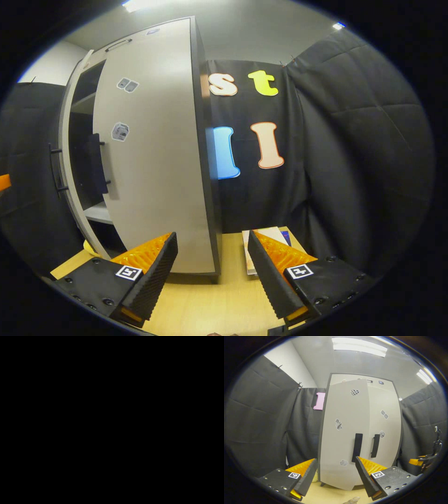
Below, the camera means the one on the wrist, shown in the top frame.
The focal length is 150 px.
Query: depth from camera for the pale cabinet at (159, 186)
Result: 29.0 centimeters
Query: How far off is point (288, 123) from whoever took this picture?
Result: 91.4 centimeters
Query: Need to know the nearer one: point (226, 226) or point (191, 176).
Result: Point (191, 176)
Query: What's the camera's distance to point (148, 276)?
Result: 6.0 centimeters
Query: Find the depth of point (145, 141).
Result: 26.9 centimeters
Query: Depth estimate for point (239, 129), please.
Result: 83.9 centimeters
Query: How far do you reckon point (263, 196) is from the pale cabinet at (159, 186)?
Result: 72.2 centimeters
